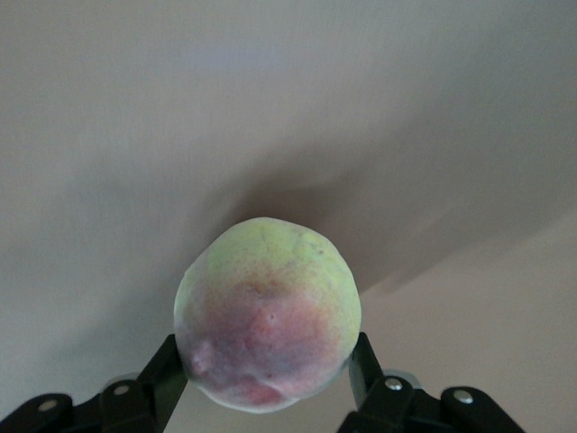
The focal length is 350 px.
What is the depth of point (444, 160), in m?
0.161
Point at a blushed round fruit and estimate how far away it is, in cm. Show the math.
Position in the image: (267, 304)
Endpoints: (236, 224), (295, 401)
Apparent size = √((295 − 236)² + (401 − 224)²) = 187 px
Real size ≈ 6.9 cm
Depth = focal length × real size / apparent size = 350 × 6.9 / 187 = 12.9 cm
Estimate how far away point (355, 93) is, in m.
0.149
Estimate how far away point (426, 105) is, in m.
0.152
